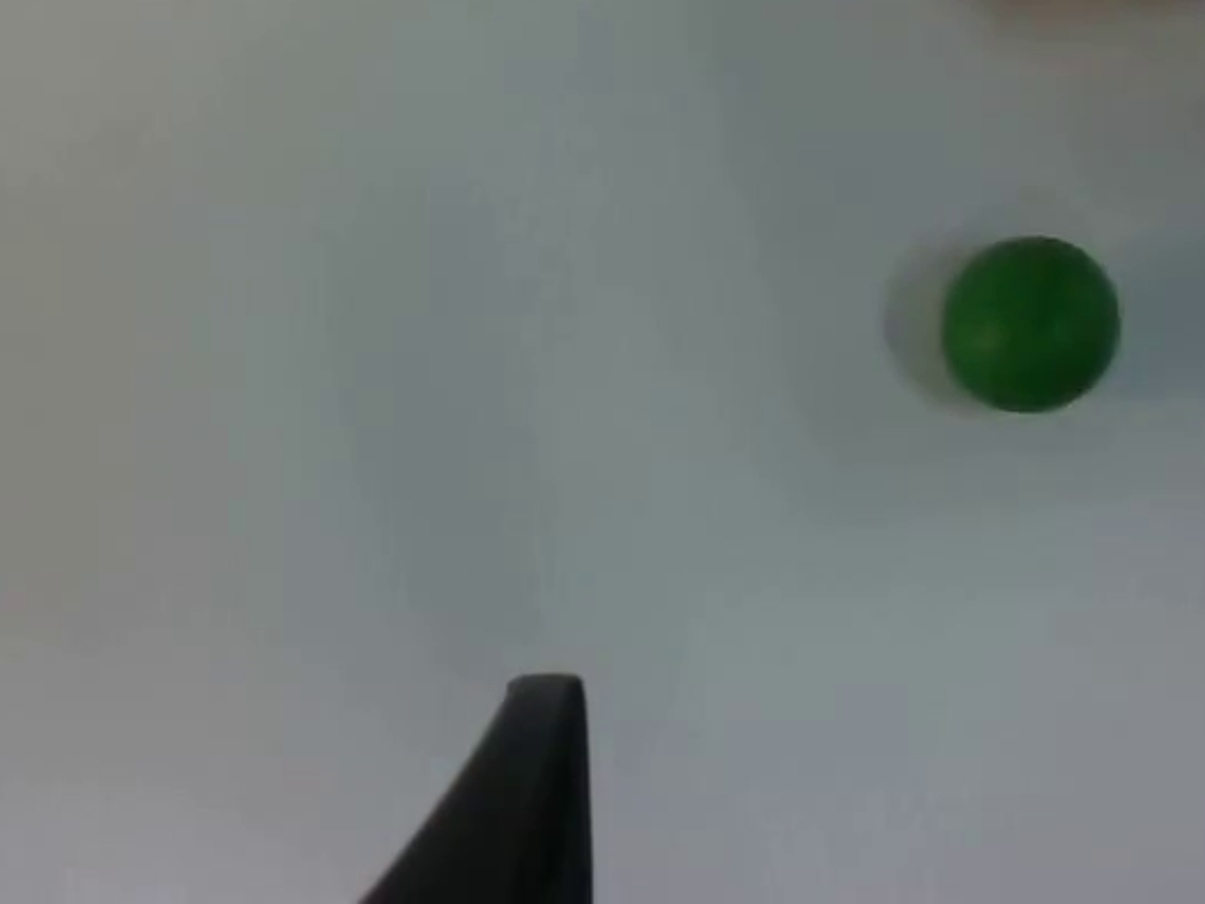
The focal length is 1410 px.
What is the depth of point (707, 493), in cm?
36.2
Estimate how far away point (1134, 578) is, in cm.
36.9
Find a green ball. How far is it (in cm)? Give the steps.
Position in the image: (1031, 323)
Opposite edges: (941, 325), (1121, 325)
Size in pixels = 1121 − 941 = 180 px
Physical size ≈ 4.3 cm
Distance from the camera = focal length × physical size / size in pixels = 1410 × 4.3 / 180 = 33.7 cm
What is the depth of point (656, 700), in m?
0.35
